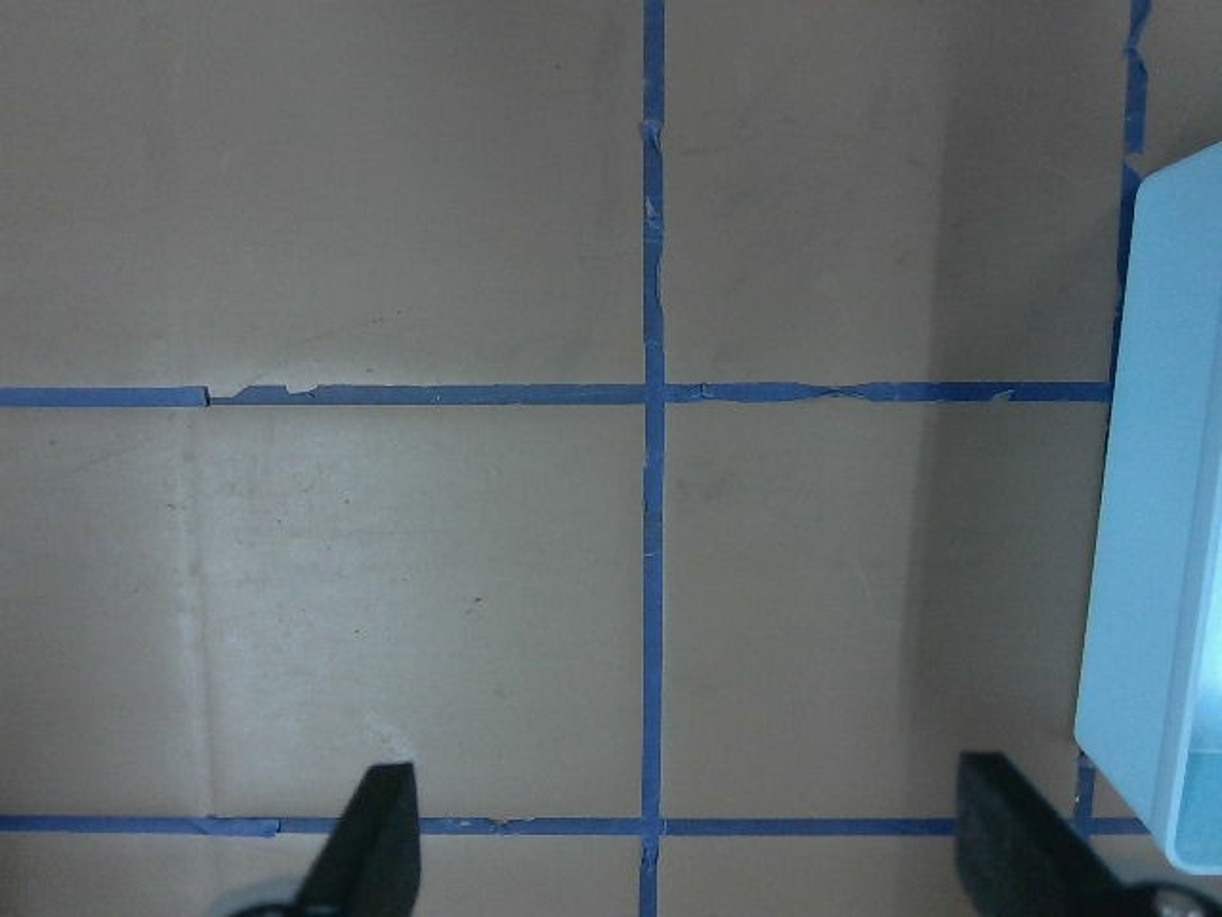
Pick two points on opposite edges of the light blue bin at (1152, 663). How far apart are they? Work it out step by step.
Real size ≈ 30.1 cm
Opposite edges: (1148, 178), (1148, 826)
Size in the image = 826 - 178 = 648 px
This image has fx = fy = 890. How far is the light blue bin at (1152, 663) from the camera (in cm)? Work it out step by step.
Distance from the camera = focal length · real size / size in the image = 890 · 30.1 / 648 = 41.3 cm
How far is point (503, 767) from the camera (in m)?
0.48
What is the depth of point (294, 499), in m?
0.47
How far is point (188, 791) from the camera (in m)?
0.49
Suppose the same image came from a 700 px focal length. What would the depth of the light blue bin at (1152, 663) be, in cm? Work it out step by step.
Distance from the camera = focal length · real size / size in the image = 700 · 30.1 / 648 = 32.5 cm
